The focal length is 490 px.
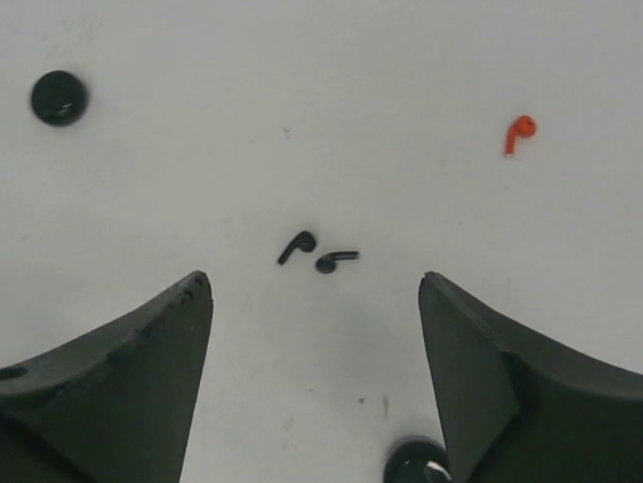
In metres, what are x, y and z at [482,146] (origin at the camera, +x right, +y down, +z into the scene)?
(0.118, -0.070, 0.359)

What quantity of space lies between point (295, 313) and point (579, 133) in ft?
0.791

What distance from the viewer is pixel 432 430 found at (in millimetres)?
326

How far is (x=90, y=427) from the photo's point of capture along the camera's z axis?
72 millimetres

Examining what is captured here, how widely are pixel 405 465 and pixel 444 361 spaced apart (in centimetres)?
21.6

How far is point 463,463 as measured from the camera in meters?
0.107

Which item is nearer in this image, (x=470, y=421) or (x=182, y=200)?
(x=470, y=421)

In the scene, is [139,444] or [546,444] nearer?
[546,444]

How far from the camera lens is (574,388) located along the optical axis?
65 mm

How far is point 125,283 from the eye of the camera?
38.4 cm

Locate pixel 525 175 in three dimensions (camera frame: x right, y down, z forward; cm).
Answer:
(14.6, -4.7, 35.0)

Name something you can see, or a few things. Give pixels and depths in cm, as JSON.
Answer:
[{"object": "loose red earbud", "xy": [519, 133], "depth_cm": 35.2}]

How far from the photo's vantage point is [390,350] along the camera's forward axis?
341mm

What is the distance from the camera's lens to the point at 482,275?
1.118ft

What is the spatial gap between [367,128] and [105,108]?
229 millimetres

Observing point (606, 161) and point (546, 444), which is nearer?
point (546, 444)

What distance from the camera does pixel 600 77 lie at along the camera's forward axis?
0.355 meters
